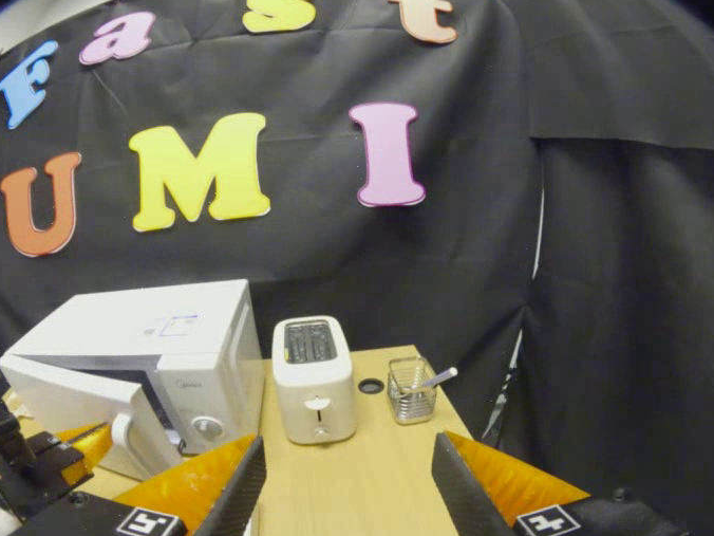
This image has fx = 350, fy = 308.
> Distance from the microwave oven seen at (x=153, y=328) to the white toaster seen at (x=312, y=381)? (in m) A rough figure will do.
0.26 m.
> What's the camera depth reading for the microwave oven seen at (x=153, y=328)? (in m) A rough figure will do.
0.44 m.
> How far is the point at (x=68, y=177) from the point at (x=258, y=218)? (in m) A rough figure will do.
0.58 m.
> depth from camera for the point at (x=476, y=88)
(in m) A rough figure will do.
0.77 m.
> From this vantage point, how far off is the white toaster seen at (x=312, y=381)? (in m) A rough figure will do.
0.47 m.
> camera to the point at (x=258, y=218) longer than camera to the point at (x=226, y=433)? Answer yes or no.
Yes.
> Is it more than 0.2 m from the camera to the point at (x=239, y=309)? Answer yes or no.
Yes.
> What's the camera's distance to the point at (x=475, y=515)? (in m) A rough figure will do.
0.07 m.
